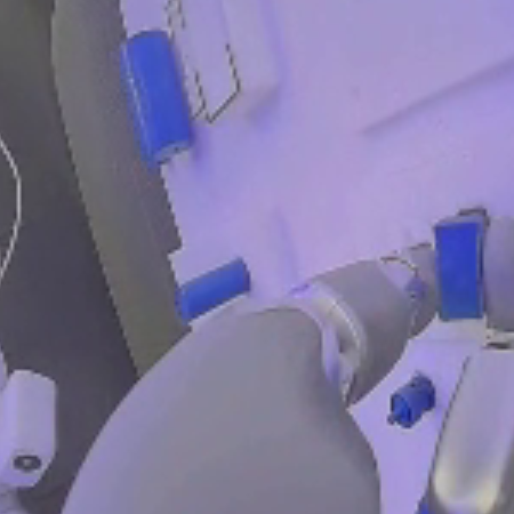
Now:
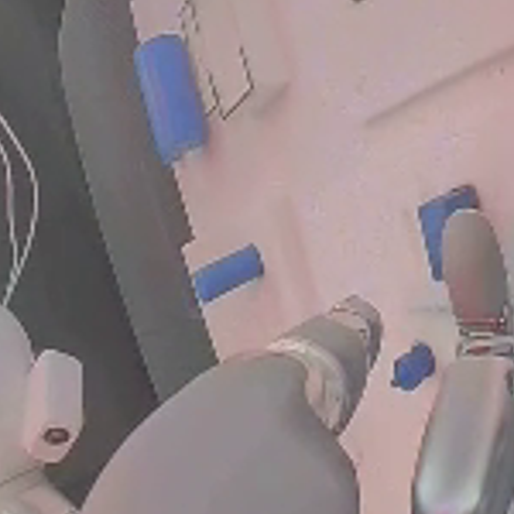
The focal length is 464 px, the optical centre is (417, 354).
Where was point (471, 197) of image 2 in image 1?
[483, 218]
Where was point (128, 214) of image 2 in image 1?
[116, 216]
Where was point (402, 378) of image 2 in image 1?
[400, 414]
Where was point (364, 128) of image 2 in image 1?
[362, 137]
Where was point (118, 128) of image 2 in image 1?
[106, 127]
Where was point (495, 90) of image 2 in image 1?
[512, 99]
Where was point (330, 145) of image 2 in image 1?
[324, 154]
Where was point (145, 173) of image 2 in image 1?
[133, 175]
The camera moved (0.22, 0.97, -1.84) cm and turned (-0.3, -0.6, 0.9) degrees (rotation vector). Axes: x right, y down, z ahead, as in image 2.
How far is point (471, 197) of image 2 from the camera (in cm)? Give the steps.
In image 1: (483, 218)
Lens distortion: too large to triangulate
Depth ≈ 14.9 cm
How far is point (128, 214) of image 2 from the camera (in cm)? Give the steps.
In image 1: (116, 216)
Lens distortion: too large to triangulate
Depth ≈ 45.8 cm
